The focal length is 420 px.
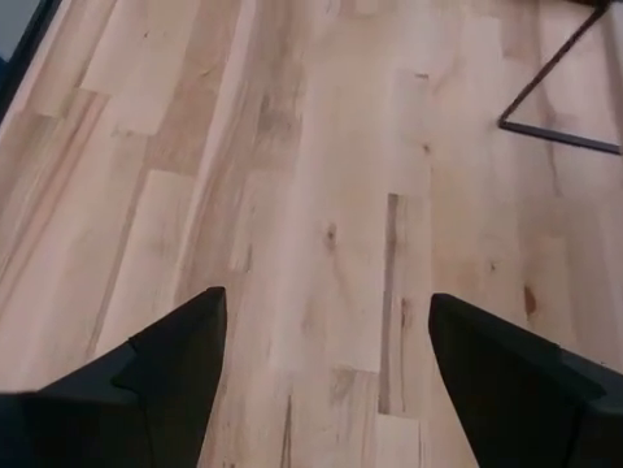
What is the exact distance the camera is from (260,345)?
0.34 meters

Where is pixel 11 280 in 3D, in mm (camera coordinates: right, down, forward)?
(-241, 37, 322)

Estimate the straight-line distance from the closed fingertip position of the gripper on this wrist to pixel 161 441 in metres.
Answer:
0.06

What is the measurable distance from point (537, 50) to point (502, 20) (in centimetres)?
5.7

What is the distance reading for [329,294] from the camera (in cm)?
36.1

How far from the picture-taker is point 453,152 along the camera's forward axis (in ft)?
1.45

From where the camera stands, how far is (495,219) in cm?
41.8

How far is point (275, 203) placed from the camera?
385 mm

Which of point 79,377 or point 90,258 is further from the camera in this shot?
point 90,258

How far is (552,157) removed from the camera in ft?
1.51

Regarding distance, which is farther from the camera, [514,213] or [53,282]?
[514,213]

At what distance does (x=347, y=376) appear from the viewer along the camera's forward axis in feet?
1.11

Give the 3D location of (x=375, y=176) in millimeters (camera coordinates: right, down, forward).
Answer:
(62, -56, 414)

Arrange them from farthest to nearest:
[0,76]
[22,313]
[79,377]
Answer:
1. [0,76]
2. [22,313]
3. [79,377]

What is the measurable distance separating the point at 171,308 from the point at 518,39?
50.7 cm

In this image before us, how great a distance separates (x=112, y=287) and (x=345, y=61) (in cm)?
33.4

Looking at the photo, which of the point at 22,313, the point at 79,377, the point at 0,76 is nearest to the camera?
the point at 79,377

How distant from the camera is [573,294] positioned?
15.75 inches

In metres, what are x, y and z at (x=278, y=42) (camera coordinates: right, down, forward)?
(-0.037, -0.210, 0.460)

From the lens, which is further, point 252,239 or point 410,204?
point 410,204

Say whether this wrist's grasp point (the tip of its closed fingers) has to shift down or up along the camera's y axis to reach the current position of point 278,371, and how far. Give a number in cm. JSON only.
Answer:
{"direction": "down", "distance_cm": 8.9}

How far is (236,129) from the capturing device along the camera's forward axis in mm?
409

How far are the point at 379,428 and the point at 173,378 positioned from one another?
0.30m

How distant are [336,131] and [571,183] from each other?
0.828 feet

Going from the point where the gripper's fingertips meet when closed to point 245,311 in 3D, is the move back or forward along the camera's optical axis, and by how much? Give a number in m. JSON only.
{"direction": "forward", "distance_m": 0.234}

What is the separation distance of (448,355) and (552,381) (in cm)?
3.3

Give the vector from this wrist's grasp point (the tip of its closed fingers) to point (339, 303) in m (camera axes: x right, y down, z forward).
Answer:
(0.018, 0.040, 0.250)
